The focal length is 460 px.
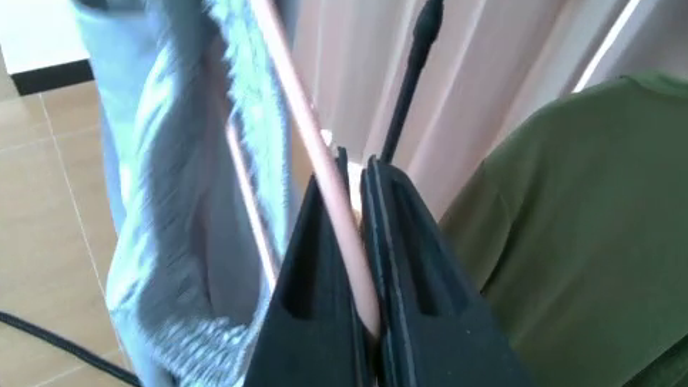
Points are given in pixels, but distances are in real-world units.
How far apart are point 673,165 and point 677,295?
0.155 m

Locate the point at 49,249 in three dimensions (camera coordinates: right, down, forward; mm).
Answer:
(-860, 164, 1314)

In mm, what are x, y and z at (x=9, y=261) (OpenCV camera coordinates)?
(-956, 193, 1281)

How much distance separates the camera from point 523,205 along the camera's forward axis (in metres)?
0.453

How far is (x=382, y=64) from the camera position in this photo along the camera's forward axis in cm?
108.3

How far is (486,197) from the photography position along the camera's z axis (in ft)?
1.475

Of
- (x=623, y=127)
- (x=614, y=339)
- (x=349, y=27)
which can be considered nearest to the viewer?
(x=623, y=127)

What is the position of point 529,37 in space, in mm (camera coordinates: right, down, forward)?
(292, -247, 749)

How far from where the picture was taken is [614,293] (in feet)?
1.634

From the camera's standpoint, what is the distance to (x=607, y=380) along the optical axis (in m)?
0.582

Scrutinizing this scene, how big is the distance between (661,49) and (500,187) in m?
0.368

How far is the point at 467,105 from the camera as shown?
3.007 ft

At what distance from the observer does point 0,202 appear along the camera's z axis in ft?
4.620

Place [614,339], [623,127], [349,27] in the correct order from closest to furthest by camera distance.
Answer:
[623,127], [614,339], [349,27]

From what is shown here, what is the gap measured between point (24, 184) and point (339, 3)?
1165 millimetres

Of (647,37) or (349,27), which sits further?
(349,27)

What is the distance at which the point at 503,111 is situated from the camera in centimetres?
85.9

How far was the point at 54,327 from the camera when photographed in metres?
1.161

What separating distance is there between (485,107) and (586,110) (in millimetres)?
520

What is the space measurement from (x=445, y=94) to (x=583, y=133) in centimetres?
58.6

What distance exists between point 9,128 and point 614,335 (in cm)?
189.1

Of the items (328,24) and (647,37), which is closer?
(647,37)
